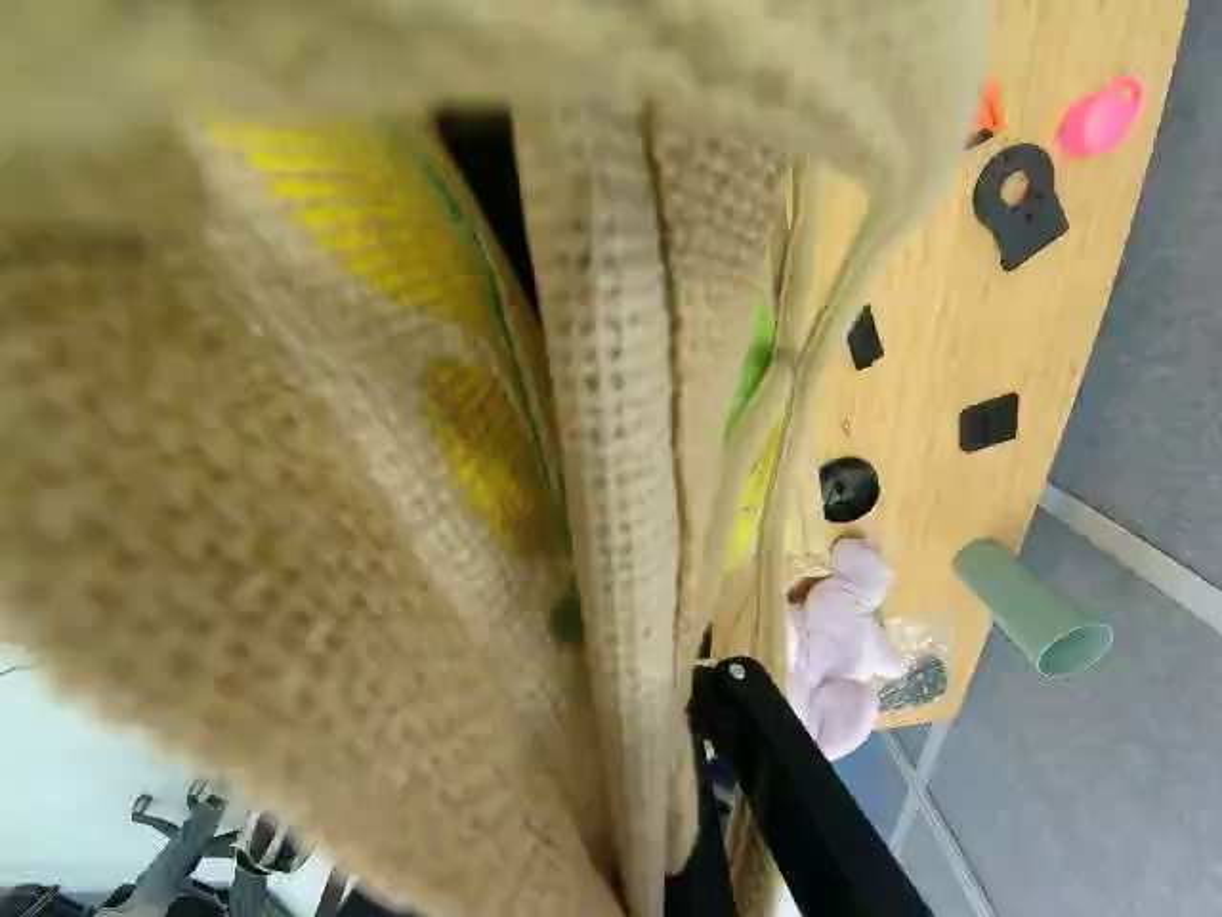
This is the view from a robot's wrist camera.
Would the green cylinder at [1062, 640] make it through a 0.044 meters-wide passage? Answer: No
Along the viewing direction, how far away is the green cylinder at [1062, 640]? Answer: 547 millimeters
